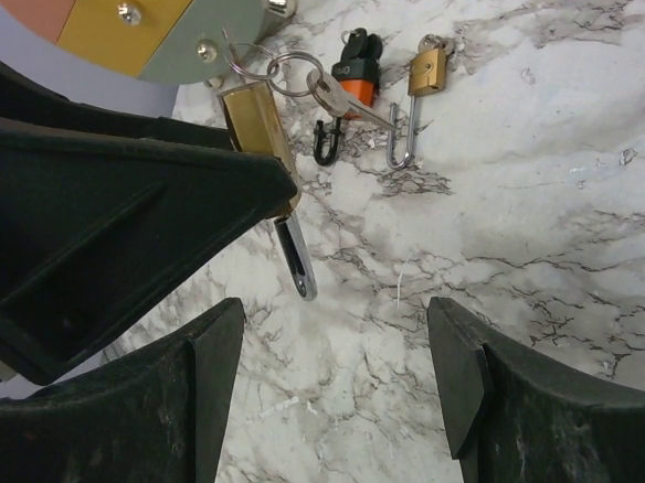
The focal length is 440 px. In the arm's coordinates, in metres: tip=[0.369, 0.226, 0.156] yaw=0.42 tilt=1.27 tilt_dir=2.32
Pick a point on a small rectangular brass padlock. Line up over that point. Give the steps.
Small rectangular brass padlock: pixel (427, 66)
Going straight down, the gripper lands at: (518, 326)
Gap right in the image ≈ -0.036 m
Gap up in the image ≈ 0.178 m
Image right, in the arm's axes = (cos(yaw), sin(yaw)) = (cos(0.42), sin(0.42)) = (0.913, 0.408)
Image up, in the arm's axes = (-sin(yaw), cos(yaw)) = (-0.408, 0.913)
Move = gap right · image right + gap up · image up = -0.036 · (0.913, 0.408) + 0.178 · (-0.408, 0.913) = (-0.105, 0.148) m
Target = tip + move = (0.369, 0.226) + (-0.105, 0.148) = (0.264, 0.374) m
Length of the move = √((-0.105)² + 0.148²) = 0.181 m
Lined up already (within 0.02 m)? 0.181 ≥ 0.02, so no
